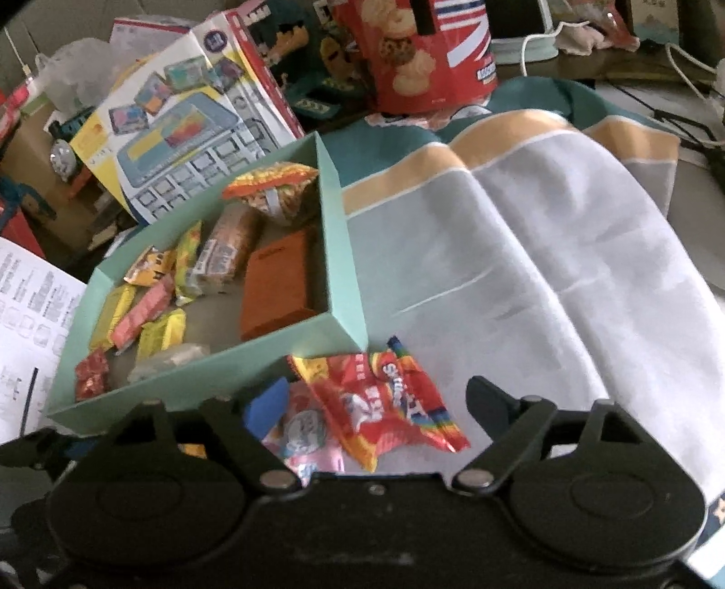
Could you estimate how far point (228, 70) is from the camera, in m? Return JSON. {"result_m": 0.300}
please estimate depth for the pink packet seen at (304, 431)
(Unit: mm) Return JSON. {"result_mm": 178}
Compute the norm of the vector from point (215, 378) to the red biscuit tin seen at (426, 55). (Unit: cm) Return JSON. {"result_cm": 37.1}
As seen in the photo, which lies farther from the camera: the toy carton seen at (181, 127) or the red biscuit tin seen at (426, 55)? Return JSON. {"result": "toy carton"}
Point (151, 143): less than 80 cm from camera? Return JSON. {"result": true}
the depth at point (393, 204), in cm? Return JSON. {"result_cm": 28.9}
